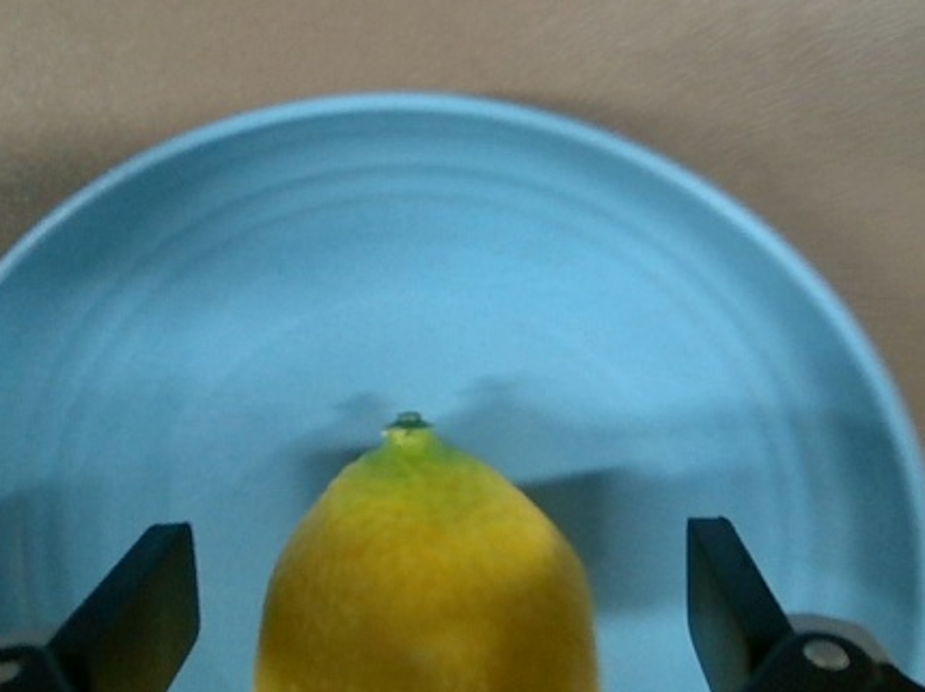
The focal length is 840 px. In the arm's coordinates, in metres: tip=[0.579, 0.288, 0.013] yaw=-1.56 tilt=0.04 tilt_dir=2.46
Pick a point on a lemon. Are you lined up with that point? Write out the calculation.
Lemon: at (430, 613)
Going straight down, the gripper lands at: (443, 531)
Gap right in the image ≈ 0.001 m
Gap up in the image ≈ 0.006 m (as if seen from straight overhead; perspective puts the point's pixel below the landing spot)
Image right, in the arm's axes = (cos(yaw), sin(yaw)) = (cos(-1.56), sin(-1.56)) = (0.011, -1.000)
Image up, in the arm's axes = (-sin(yaw), cos(yaw)) = (1.000, 0.011)
Move = gap right × image right + gap up × image up = 0.001 × (0.011, -1.000) + 0.006 × (1.000, 0.011) = (0.006, -0.001) m
Target = tip + move = (0.579, 0.288) + (0.006, -0.001) = (0.585, 0.287) m
Distance to move = √(0.006² + (-0.001)²) = 0.006 m
Lined up (within 0.02 m)? 0.006 < 0.02, so yes
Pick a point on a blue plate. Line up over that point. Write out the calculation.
Blue plate: at (300, 272)
Going straight down, the gripper lands at: (443, 531)
Gap right in the image ≈ -0.028 m
Gap up in the image ≈ 0.050 m
Image right, in the arm's axes = (cos(yaw), sin(yaw)) = (cos(-1.56), sin(-1.56)) = (0.011, -1.000)
Image up, in the arm's axes = (-sin(yaw), cos(yaw)) = (1.000, 0.011)
Move = gap right × image right + gap up × image up = -0.028 × (0.011, -1.000) + 0.050 × (1.000, 0.011) = (0.050, 0.029) m
Target = tip + move = (0.579, 0.288) + (0.050, 0.029) = (0.629, 0.317) m
Distance to move = √(0.050² + 0.029²) = 0.058 m
Lined up to begin with (within 0.02 m)? 0.058 ≥ 0.02, so no
